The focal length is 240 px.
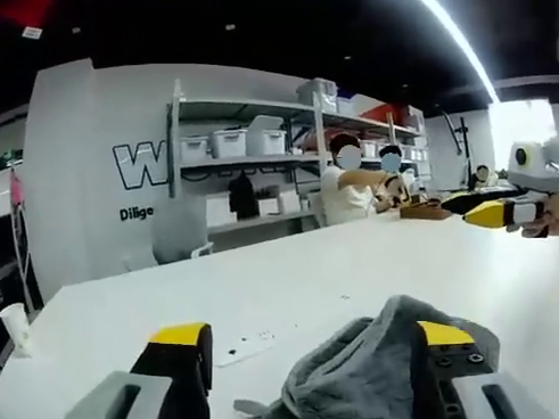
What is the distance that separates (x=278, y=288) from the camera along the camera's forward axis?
0.498m

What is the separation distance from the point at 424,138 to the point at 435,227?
427.1 cm

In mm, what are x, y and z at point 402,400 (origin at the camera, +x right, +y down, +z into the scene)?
(80, 132, 111)

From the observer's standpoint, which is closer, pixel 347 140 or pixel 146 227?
pixel 347 140

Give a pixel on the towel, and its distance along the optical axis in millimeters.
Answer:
(379, 386), 133 millimeters

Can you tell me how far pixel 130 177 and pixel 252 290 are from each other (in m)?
2.217

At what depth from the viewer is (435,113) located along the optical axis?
4.286 metres

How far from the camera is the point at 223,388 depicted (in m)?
0.213

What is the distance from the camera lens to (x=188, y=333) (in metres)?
0.091

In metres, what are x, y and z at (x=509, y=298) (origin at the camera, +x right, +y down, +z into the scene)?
(0.379, 0.147, 0.243)

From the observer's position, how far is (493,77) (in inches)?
108.63

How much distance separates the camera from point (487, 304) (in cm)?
25.7

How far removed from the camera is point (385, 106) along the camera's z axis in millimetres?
4113

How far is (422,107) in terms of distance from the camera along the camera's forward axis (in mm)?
4471

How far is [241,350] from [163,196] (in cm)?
234.3

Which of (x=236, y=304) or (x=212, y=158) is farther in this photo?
(x=212, y=158)

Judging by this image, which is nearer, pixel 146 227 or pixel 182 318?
pixel 182 318

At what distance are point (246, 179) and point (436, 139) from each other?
14.093 ft
